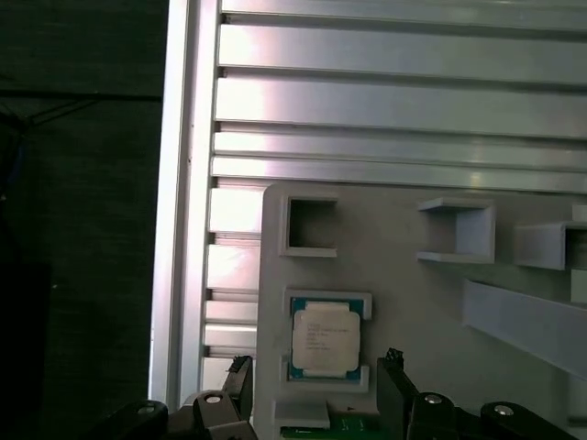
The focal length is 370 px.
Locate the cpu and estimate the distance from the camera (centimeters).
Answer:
(323, 336), 23.4 centimeters

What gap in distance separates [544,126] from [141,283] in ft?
3.521

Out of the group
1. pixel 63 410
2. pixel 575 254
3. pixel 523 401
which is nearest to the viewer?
pixel 575 254

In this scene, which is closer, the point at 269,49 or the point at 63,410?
the point at 269,49

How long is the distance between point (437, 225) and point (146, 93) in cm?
109.2

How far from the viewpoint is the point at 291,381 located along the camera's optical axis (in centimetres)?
23.7

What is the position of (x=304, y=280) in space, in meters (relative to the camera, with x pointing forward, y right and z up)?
(0.251, 0.008, -0.038)

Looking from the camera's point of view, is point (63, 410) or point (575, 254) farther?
point (63, 410)

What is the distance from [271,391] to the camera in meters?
0.247

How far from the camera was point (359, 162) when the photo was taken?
0.852ft

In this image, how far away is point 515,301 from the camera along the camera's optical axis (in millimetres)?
196

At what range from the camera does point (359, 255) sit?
25.1 cm

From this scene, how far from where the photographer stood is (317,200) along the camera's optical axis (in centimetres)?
21.4

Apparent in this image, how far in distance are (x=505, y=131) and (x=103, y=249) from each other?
111.6 cm

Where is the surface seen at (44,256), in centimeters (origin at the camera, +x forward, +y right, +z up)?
(109.5, -75.5, -9.5)

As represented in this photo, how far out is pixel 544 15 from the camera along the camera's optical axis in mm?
262

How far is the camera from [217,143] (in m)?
0.260

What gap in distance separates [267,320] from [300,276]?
3.8cm
